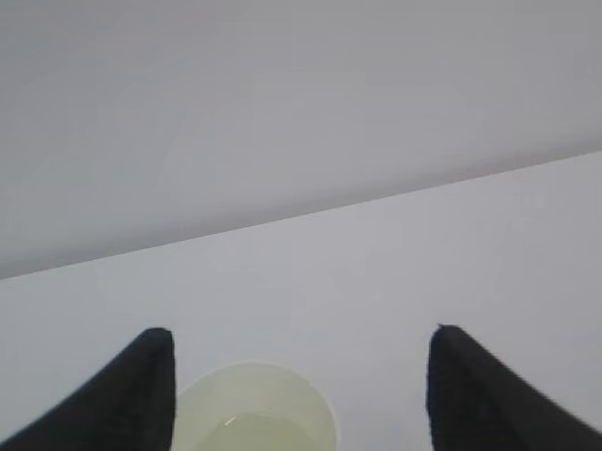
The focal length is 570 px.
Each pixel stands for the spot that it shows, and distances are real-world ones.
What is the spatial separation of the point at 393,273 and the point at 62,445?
0.351 m

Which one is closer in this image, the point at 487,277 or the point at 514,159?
the point at 487,277

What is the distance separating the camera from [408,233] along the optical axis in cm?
45.5

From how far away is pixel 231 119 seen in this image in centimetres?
42.1

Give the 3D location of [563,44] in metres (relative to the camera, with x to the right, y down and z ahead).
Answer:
(0.209, -0.145, 0.460)

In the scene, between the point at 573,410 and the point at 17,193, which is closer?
the point at 573,410

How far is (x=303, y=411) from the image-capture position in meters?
0.237

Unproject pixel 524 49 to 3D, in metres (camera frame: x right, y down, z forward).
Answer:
(0.175, -0.139, 0.451)

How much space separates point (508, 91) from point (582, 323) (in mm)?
210

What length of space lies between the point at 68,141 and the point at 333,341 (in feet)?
0.752

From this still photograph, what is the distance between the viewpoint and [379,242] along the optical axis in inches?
17.60

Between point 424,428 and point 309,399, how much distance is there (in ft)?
0.321

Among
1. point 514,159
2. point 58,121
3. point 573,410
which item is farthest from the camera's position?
point 514,159

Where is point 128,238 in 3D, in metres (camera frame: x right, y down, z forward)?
(-0.143, 0.011, 0.471)

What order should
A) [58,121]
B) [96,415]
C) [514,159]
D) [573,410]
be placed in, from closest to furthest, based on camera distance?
[96,415] < [573,410] < [58,121] < [514,159]

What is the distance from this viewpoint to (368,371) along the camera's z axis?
1.103 feet

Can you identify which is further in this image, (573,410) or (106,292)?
(106,292)

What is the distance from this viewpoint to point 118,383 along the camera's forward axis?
0.305 feet

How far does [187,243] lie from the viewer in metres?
0.462

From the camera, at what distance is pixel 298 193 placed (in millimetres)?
494

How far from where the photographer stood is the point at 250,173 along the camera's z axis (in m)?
0.463

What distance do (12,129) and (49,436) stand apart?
0.354 meters

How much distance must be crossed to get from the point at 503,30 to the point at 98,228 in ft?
1.150
